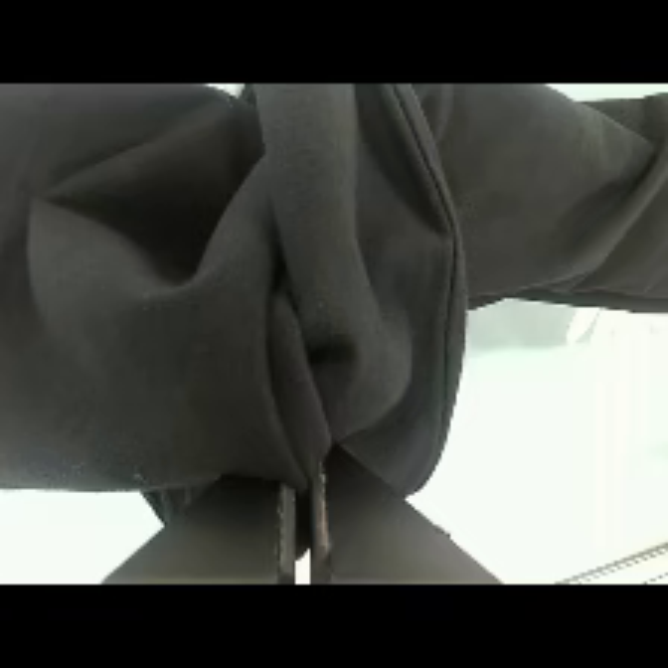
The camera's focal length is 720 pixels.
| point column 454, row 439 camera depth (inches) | 15 |
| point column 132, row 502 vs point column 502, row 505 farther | point column 502, row 505 |
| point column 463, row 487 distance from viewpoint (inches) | 15 |
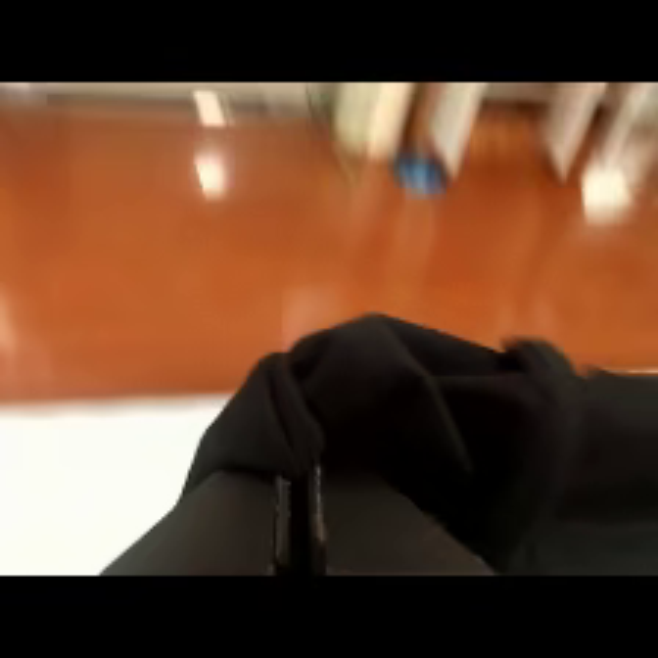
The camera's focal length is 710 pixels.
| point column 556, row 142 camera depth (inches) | 49 |
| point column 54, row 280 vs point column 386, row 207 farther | point column 386, row 207 |
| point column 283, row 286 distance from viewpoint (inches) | 38 |
